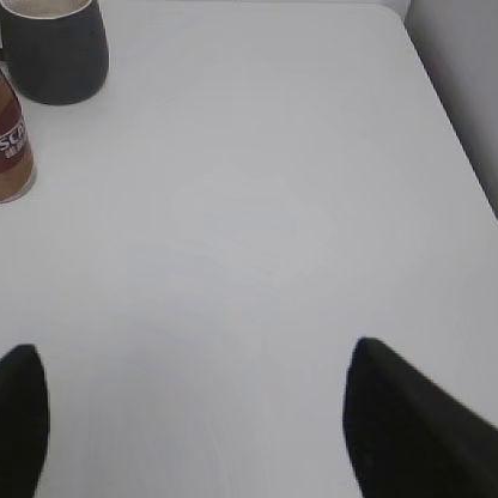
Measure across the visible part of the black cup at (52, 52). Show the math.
True size ≈ 8.7 cm
Edge pixels: (4, 52), (108, 52)
Size in the image = 108 - 4 = 104 px
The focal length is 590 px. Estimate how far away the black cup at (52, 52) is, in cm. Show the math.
Depth = focal length · true size / size in the image = 590 · 8.7 / 104 = 49.4 cm
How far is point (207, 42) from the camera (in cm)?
59.2
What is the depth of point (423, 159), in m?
0.501
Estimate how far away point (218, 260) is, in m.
0.427
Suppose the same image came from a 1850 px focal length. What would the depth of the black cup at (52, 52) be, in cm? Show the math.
Depth = focal length · true size / size in the image = 1850 · 8.7 / 104 = 154.8 cm
